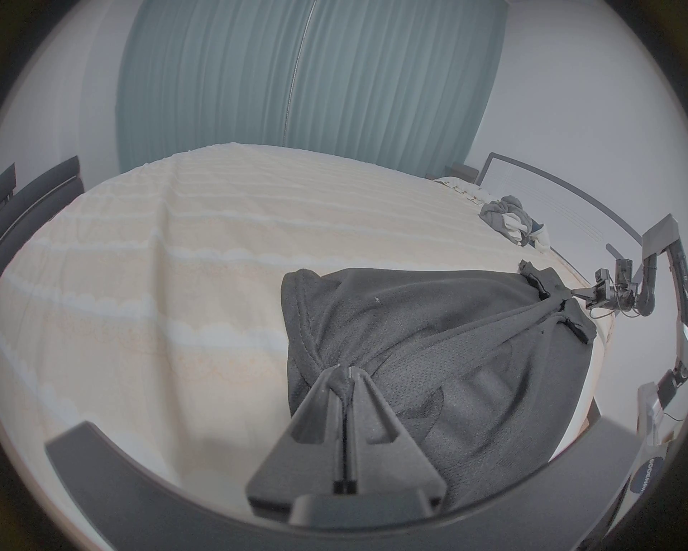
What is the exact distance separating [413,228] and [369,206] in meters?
0.090

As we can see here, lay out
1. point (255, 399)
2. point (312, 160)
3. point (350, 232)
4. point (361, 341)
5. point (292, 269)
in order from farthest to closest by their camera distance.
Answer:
point (312, 160)
point (350, 232)
point (292, 269)
point (361, 341)
point (255, 399)

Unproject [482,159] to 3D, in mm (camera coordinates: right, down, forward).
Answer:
(1327, -1112, 1332)

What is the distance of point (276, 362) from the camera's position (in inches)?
3.64

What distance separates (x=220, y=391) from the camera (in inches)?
2.83

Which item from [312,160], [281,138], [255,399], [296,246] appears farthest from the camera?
[281,138]

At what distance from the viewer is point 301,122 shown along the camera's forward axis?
1.143m

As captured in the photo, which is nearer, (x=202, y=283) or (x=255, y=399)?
(x=255, y=399)

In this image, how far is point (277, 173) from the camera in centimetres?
39.0

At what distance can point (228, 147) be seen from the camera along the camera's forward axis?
67.7 centimetres

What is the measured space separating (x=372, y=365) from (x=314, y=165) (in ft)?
2.051

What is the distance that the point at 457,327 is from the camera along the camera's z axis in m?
0.132

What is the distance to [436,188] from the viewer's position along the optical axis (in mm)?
921

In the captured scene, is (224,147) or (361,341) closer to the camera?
(361,341)

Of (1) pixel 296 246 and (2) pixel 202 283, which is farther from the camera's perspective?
(1) pixel 296 246

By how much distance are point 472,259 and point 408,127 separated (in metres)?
1.638

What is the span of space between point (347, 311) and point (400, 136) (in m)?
1.787

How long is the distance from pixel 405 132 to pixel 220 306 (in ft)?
6.033

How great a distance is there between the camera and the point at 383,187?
1.641 ft

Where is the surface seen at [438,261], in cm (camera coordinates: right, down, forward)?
(12.6, -1.9, 23.1)

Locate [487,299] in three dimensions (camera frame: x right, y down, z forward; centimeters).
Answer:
(15.6, 2.6, 16.9)

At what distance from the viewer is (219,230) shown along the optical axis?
16.9 cm

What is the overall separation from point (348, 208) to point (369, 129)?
57.43 inches
